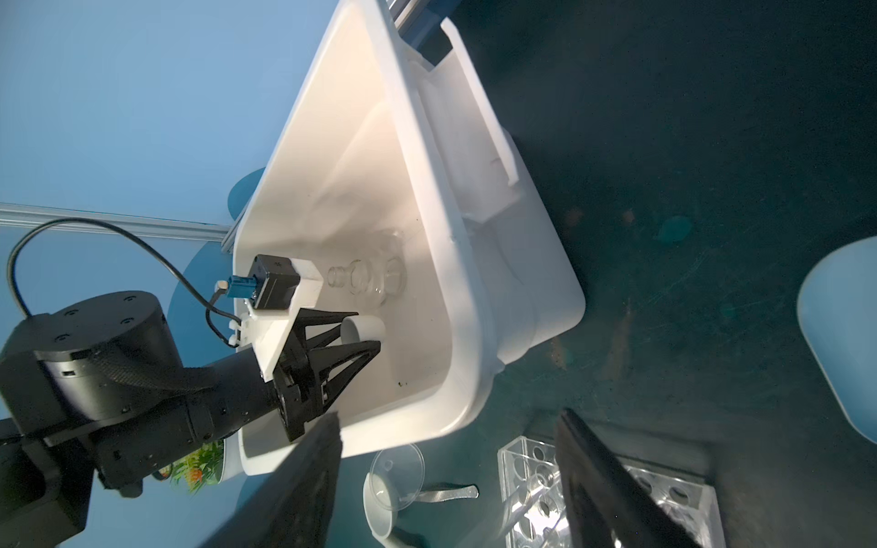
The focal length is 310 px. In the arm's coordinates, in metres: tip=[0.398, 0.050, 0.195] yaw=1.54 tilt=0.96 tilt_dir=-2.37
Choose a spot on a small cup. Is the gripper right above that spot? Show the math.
Small cup: pixel (361, 328)
Where the gripper would land: (479, 407)
Error right in the picture ≈ -0.210 m
Error up in the picture ≈ 0.008 m
Picture right, in the arm's axes = (cos(yaw), sin(yaw)) = (cos(1.54), sin(1.54)) = (0.031, 1.000)
Picture up, in the arm's axes = (-sin(yaw), cos(yaw)) = (-1.000, 0.031)
Move = error right × picture right + error up × picture up = -0.210 × (0.031, 1.000) + 0.008 × (-1.000, 0.031) = (-0.015, -0.210) m
Target = tip + move = (0.398, 0.050) + (-0.015, -0.210) = (0.383, -0.160) m
Length of the move = √((-0.015)² + (-0.210)²) = 0.211 m
Lined up (within 0.02 m)? 0.211 ≥ 0.02, so no
